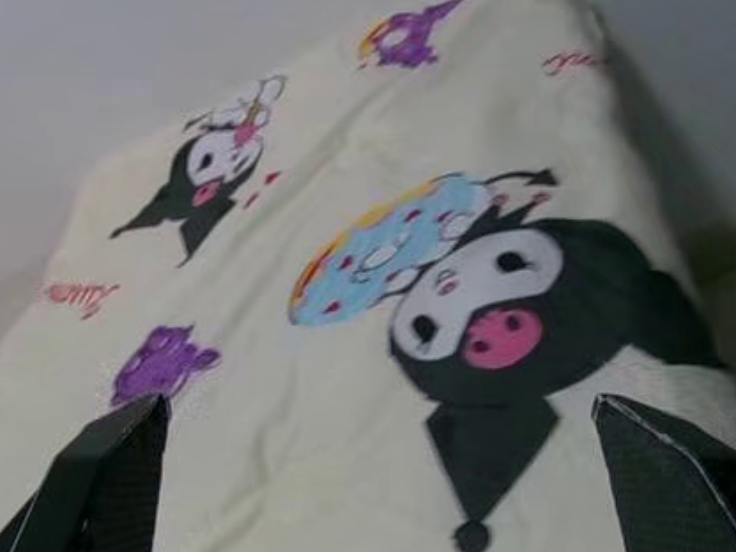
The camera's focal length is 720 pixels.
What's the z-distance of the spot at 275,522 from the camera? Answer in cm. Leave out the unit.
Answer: 38
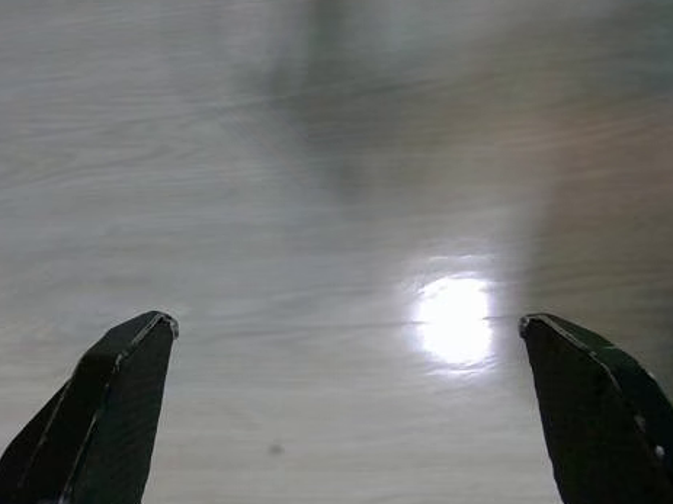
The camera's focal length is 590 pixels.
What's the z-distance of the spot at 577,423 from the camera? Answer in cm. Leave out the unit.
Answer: 9
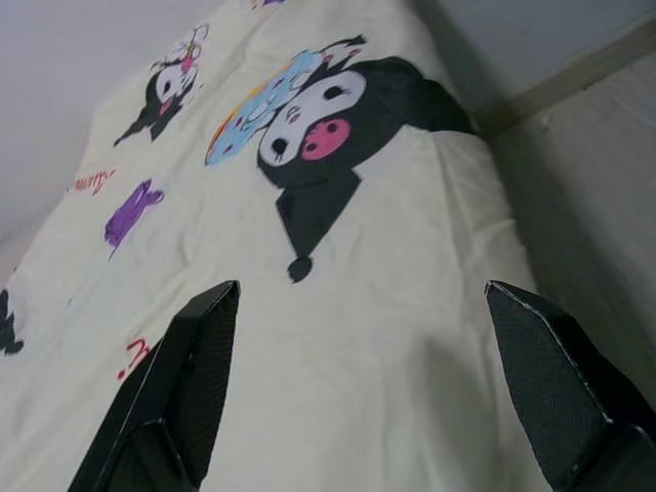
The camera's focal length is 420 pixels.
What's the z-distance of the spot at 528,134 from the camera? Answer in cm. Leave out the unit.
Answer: 88
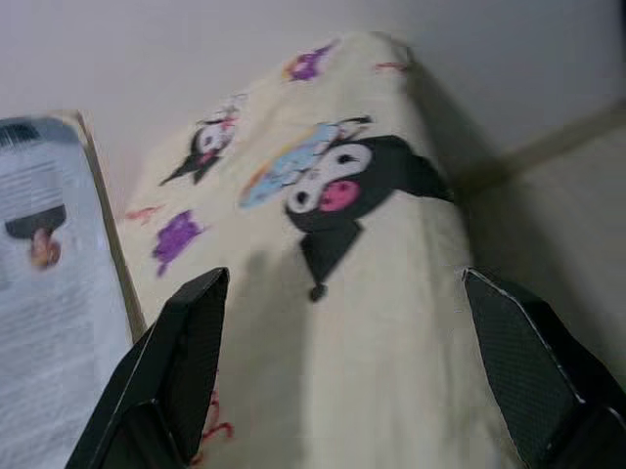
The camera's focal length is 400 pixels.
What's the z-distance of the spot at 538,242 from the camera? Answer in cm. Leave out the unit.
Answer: 83
